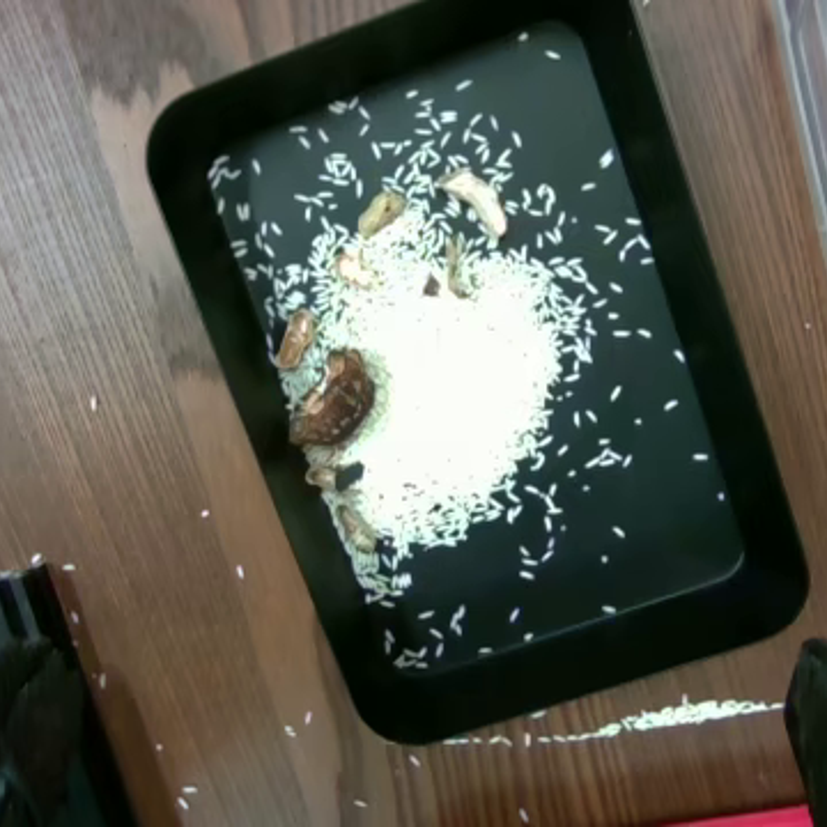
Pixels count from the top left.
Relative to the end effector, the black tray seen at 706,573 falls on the right.
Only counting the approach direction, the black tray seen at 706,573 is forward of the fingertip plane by 19.1 centimeters.
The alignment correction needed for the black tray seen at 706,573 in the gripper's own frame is 12.0 centimeters right and 13.3 centimeters down.
